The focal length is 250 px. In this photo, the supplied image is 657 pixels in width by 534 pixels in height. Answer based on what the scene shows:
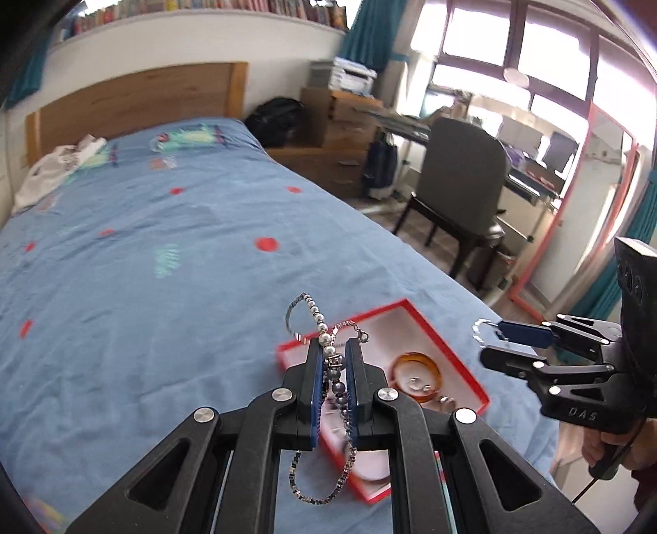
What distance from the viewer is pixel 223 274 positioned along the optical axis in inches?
15.65

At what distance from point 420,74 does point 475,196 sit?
4.642 ft

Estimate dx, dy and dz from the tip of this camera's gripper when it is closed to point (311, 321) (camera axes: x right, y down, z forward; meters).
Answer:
(-0.032, 0.025, 0.230)

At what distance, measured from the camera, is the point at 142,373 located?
0.763ft

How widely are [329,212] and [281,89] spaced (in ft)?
4.741

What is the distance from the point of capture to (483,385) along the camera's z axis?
1.020ft

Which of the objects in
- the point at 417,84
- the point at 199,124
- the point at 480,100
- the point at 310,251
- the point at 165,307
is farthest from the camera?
the point at 417,84

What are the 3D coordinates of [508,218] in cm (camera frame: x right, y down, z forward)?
(112.1, -39.4, 130.3)

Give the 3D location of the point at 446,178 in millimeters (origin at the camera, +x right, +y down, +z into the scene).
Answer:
(487, -438, 949)

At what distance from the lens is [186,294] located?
34.6 centimetres

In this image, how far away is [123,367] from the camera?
228 mm

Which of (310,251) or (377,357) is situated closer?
(377,357)

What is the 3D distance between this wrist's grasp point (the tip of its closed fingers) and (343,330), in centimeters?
20.9

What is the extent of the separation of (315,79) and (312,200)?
139.4 centimetres

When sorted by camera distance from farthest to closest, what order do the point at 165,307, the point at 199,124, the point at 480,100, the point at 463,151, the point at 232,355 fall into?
the point at 480,100 → the point at 199,124 → the point at 463,151 → the point at 165,307 → the point at 232,355

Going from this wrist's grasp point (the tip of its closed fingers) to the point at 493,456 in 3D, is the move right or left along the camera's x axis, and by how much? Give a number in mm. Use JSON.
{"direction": "right", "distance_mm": 47}

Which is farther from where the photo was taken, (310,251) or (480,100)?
(480,100)

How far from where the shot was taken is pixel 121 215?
470 mm

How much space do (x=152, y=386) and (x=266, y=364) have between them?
0.499 feet

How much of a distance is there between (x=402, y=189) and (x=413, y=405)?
198.9cm

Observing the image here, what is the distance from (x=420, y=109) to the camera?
160.1 cm

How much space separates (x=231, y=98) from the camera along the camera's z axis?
3.971 feet

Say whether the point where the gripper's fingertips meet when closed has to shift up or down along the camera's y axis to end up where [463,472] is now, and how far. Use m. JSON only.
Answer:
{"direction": "down", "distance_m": 0.018}

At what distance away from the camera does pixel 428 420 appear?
2.73 inches

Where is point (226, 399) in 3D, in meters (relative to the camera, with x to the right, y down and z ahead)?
(-0.121, 0.135, 0.244)

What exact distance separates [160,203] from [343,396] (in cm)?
68.7

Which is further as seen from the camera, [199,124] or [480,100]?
[480,100]
